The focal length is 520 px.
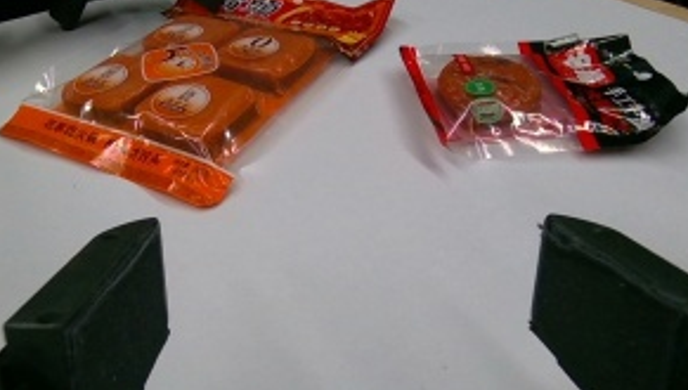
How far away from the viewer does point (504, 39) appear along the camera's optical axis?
408mm

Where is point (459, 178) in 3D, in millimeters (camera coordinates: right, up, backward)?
(62, 9, -282)

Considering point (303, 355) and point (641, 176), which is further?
point (641, 176)

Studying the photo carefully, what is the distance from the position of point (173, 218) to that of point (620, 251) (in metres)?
0.22

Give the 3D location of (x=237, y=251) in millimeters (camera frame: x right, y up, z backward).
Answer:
(-51, -27, -243)

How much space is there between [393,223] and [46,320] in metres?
0.20

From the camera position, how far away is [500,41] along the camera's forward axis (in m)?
0.41

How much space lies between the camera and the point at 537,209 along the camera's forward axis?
263 mm

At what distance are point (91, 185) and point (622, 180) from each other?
28.9cm

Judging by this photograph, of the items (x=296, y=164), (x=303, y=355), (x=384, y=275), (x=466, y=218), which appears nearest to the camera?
(x=303, y=355)

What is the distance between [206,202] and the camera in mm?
266

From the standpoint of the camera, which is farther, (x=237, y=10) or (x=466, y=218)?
(x=237, y=10)

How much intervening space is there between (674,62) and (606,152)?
0.13m

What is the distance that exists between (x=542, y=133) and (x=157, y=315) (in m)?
0.26

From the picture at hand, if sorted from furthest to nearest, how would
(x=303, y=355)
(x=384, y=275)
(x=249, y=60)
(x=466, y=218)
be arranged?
1. (x=249, y=60)
2. (x=466, y=218)
3. (x=384, y=275)
4. (x=303, y=355)

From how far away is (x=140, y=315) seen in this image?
3.12 inches

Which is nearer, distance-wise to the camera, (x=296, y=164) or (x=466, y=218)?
(x=466, y=218)

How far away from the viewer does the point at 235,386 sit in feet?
0.63

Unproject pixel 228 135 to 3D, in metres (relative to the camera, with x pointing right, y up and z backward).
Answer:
(-0.067, 0.034, -0.295)

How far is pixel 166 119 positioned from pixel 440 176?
0.522ft

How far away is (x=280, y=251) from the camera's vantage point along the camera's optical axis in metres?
0.24

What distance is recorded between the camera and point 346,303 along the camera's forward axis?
220mm

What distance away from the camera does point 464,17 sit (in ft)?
1.44
